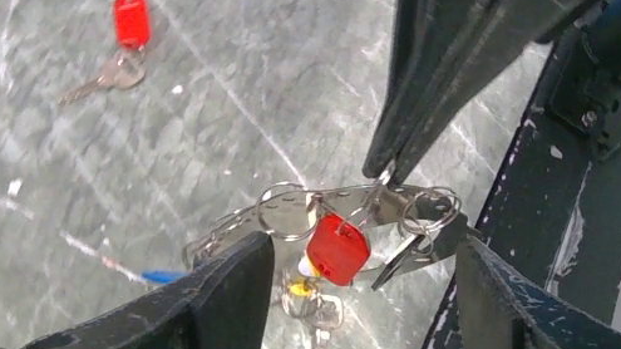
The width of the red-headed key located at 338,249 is 2 cm.
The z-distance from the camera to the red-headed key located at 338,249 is 19 cm.
